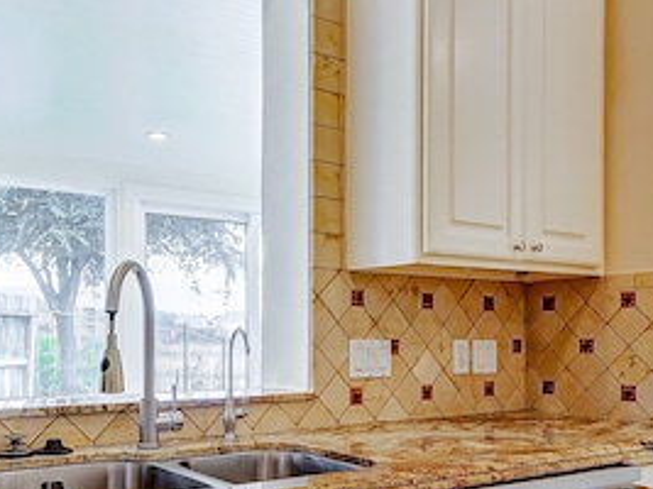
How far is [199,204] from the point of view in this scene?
6.34m

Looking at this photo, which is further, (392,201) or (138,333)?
(138,333)

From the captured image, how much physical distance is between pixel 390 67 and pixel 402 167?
294 mm

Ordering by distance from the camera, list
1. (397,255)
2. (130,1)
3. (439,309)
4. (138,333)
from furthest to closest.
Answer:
(138,333) > (130,1) > (439,309) > (397,255)

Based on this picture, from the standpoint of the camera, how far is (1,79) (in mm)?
4426

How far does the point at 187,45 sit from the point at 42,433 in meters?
2.76

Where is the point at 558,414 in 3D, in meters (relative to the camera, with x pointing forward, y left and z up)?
(2.67, -0.78, -0.58)

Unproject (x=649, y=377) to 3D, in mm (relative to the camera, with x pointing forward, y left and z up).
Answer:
(2420, -979, -412)

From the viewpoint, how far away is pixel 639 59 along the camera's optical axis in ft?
8.33

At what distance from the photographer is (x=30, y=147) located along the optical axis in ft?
18.0

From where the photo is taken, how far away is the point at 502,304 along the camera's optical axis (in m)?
2.77

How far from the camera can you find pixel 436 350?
2547mm

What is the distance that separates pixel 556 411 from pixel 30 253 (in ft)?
13.5

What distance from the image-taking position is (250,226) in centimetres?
667

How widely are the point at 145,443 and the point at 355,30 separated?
135 cm

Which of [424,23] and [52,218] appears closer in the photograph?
[424,23]

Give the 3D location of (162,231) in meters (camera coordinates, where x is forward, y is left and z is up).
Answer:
(6.18, 1.32, 0.10)

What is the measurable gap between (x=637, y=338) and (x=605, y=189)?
484 mm

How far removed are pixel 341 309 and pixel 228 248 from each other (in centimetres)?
431

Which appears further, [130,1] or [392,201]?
[130,1]

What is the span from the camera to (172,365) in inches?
219

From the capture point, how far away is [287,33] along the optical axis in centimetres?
242

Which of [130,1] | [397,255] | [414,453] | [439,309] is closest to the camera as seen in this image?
[414,453]
